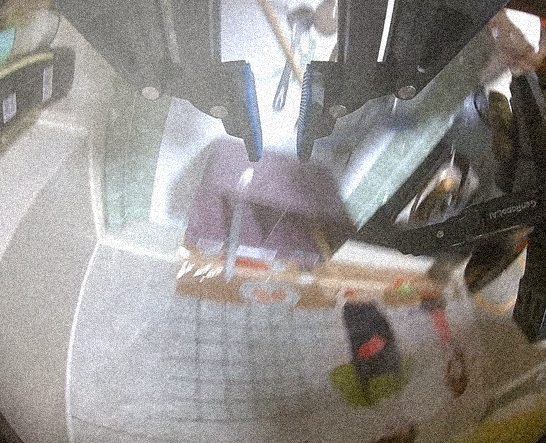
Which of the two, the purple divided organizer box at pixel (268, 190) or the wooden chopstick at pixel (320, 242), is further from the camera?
wooden chopstick

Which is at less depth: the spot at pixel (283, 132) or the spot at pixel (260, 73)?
spot at pixel (260, 73)

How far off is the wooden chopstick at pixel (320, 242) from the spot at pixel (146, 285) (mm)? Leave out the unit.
266

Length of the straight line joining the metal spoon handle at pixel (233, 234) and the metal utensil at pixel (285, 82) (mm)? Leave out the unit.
188

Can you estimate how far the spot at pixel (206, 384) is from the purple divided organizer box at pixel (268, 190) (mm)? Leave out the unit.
267

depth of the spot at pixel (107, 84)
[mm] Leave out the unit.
172

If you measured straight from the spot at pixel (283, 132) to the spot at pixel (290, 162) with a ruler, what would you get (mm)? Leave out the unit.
41

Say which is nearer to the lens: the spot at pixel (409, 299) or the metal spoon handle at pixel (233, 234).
metal spoon handle at pixel (233, 234)

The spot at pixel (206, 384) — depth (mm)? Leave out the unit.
244

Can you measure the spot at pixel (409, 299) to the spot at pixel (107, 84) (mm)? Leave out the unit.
813

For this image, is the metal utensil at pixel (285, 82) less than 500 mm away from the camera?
Yes.

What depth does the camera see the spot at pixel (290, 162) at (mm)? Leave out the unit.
284

